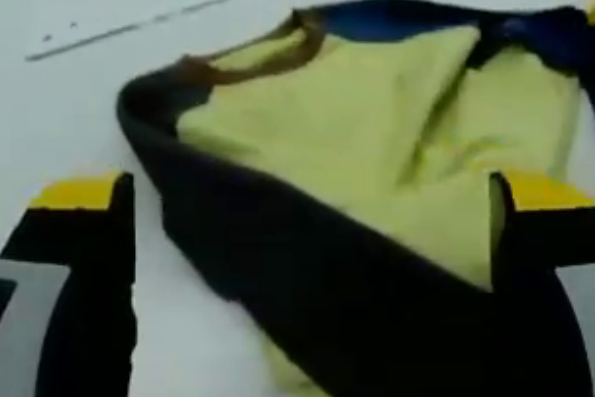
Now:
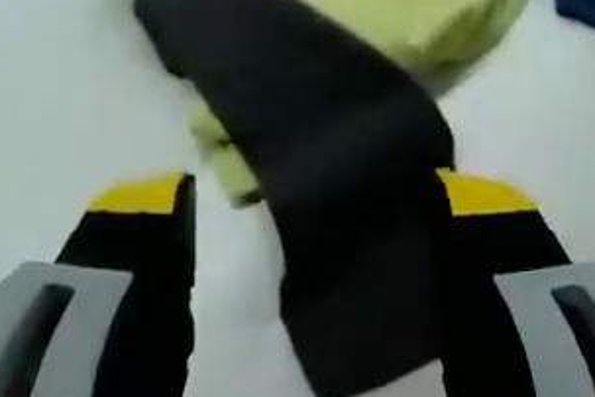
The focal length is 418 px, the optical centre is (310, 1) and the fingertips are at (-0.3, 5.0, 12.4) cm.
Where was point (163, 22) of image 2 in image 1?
[197, 240]
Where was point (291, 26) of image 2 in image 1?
[348, 253]
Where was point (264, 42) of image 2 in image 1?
[326, 283]
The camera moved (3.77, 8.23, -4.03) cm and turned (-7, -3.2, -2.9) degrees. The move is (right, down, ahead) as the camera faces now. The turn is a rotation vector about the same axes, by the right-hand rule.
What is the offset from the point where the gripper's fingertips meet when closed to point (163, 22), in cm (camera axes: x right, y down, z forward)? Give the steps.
Match in image 1: (197, 240)
Lens distortion: too large to triangulate
Estimated depth ≈ 22.6 cm
Right of the camera ≈ -8.3 cm
Down from the camera ≈ 1.2 cm
From the fingertips = (right, down, depth) − fingertips = (-8.3, 1.2, 22.6) − (-0.3, 5.0, 12.4) = (-8.0, -3.8, 10.2) cm
Would the fingertips close on that exact spot? no
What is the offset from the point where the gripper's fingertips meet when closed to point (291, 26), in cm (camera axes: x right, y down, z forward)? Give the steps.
Match in image 1: (348, 253)
Lens distortion: too large to triangulate
Estimated depth ≈ 20.1 cm
Right of the camera = (x − centre x) × depth / focal length = (291 − 310) × 20.1 / 418 = -0.9 cm
Down from the camera = (y − centre y) × depth / focal length = (26 − 1) × 20.1 / 418 = 1.2 cm
From the fingertips = (right, down, depth) − fingertips = (-0.9, 1.2, 20.1) − (-0.3, 5.0, 12.4) = (-0.6, -3.8, 7.7) cm
Would the fingertips close on that exact spot? no
